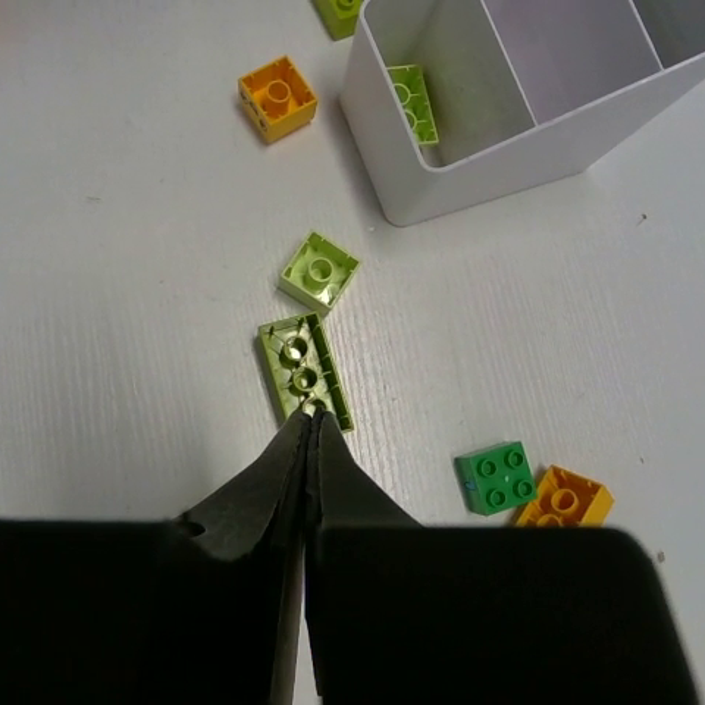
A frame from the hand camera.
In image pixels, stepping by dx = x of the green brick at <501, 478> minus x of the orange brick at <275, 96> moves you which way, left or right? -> right
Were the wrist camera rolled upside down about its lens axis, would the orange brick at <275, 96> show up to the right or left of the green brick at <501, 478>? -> right
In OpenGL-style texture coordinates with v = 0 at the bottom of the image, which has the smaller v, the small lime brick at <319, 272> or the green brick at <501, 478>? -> the green brick
